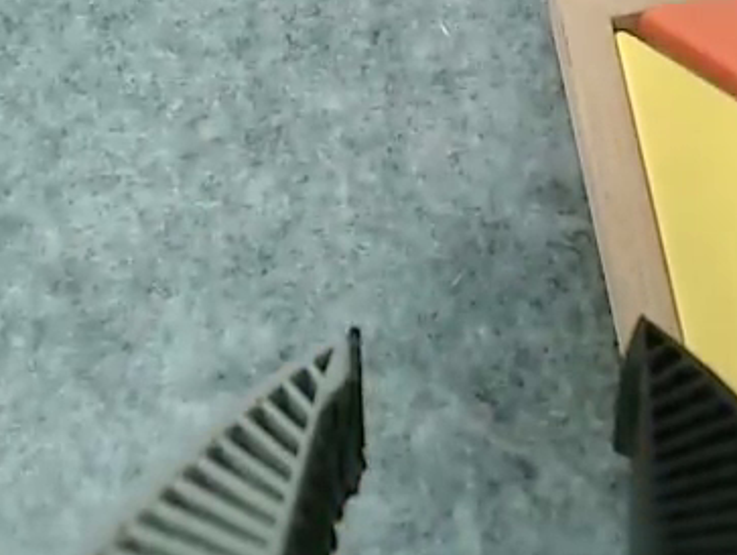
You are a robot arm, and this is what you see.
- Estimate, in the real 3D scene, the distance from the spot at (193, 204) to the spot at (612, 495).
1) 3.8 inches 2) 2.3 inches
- 1
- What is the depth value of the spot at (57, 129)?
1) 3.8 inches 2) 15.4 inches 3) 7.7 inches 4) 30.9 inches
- 3
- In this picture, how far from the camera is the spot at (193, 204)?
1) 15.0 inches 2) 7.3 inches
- 2
